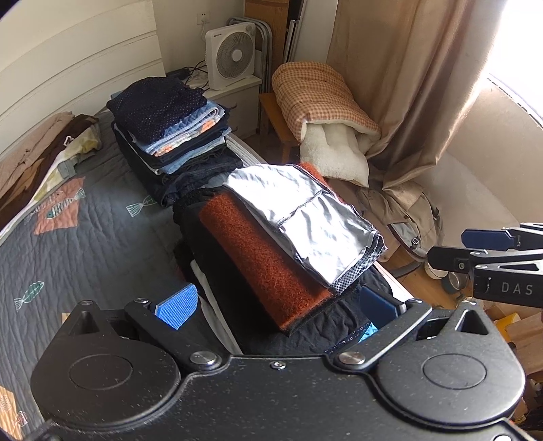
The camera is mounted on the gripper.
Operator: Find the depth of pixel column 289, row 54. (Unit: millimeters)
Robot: 1145 mm
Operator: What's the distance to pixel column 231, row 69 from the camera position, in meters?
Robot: 1.088 m
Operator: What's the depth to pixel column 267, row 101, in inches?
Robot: 38.7 in
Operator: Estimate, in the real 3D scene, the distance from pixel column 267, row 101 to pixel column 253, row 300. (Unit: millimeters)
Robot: 890 mm
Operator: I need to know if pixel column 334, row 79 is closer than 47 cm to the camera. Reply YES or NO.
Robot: NO
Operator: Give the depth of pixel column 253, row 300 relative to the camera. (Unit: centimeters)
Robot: 35.1 cm
